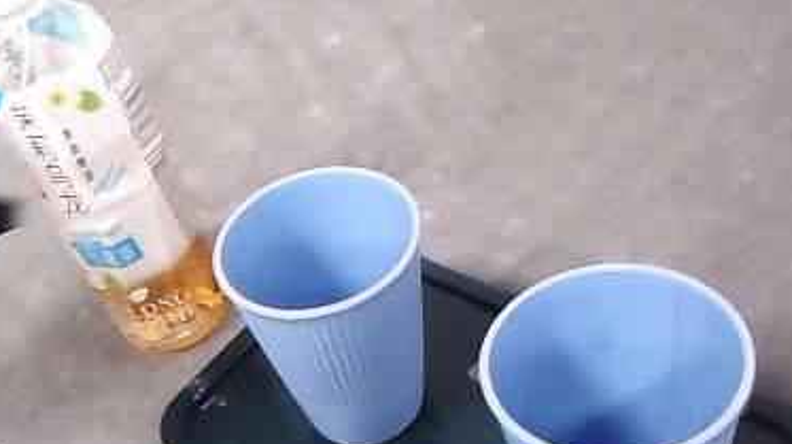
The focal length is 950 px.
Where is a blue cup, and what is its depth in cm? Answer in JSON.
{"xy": [317, 253], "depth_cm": 42.4}
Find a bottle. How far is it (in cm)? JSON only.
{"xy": [56, 83], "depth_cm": 38.5}
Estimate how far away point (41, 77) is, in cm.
38.5
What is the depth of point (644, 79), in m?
0.568
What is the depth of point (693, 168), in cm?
51.1
